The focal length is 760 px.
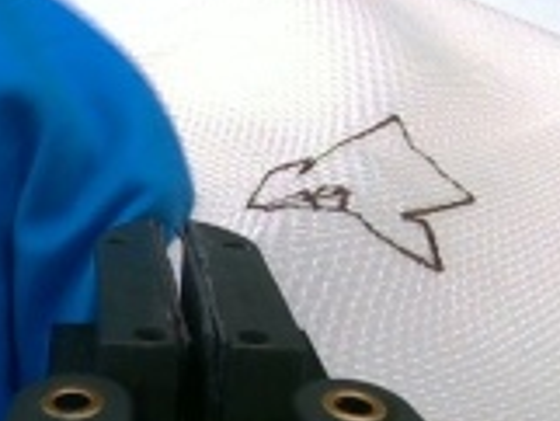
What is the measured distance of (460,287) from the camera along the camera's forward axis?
23.8 cm

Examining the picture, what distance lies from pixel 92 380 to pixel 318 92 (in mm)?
246

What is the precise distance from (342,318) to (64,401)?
0.514ft

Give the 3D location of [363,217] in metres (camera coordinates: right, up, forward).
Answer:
(0.025, -0.003, 0.256)

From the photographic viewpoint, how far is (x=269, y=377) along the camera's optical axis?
77mm

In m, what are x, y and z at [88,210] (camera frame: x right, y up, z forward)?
(-0.033, 0.000, 0.129)

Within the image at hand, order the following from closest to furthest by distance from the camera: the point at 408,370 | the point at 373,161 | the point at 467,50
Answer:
the point at 408,370, the point at 373,161, the point at 467,50

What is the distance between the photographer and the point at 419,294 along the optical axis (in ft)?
0.765

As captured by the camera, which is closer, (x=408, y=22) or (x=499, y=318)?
(x=499, y=318)

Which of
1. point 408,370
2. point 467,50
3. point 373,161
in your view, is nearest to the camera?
point 408,370

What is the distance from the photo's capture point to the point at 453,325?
0.226 meters

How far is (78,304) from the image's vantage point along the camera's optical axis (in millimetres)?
117

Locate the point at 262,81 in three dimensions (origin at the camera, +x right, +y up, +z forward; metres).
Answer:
(-0.008, 0.051, 0.310)

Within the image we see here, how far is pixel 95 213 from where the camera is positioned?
12.8 cm

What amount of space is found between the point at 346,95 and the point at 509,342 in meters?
0.122

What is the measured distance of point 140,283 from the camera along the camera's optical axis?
90 millimetres

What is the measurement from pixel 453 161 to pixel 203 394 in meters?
0.218

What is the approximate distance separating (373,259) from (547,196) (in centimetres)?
6.8

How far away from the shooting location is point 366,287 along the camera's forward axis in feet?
0.764

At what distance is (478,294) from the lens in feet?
0.777

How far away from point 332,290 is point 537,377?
0.057 metres

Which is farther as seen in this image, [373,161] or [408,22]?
[408,22]
